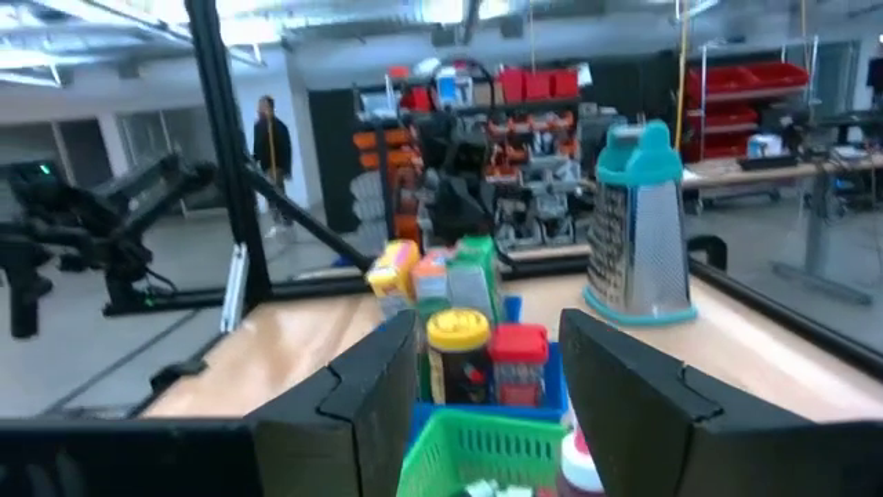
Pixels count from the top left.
1. Because of the perforated metal grater, which side of the frame is the safe lane, right or left?
A. right B. left
B
2. If a hook dragged the perforated metal grater horizontally until it lined up with the picture's centre, would it move left or right?
A. left B. right
A
